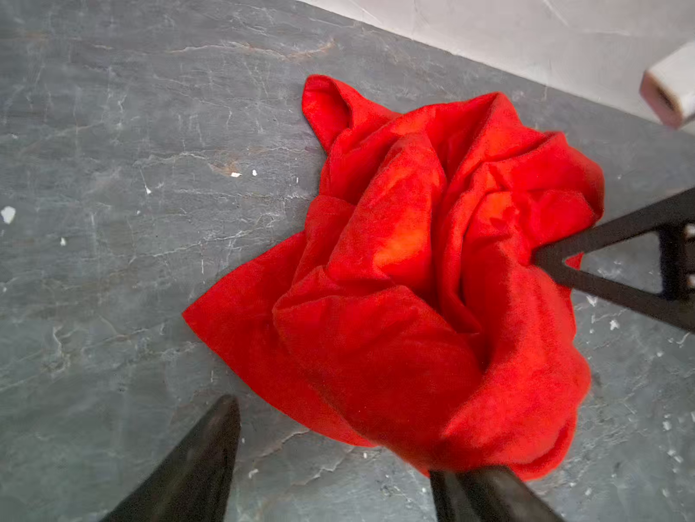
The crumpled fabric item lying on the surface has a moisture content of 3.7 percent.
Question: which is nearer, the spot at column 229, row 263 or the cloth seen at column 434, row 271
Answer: The cloth seen at column 434, row 271

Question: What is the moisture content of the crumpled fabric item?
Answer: 3.7 percent

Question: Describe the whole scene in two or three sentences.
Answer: A crumpled red cloth lies on a grey, stone-patterned surface scattered with small white specks. Dark gripper fingers reach in from the bottom edge, and a black frame-like part with a triangular opening comes in from the right. A pale surface and part of a whitish object with a pinkish end are visible at the upper right.

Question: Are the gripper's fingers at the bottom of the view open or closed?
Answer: Open, with a gap between them

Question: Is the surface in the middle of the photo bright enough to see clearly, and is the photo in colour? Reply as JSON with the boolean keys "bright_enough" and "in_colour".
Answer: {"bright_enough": true, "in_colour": true}

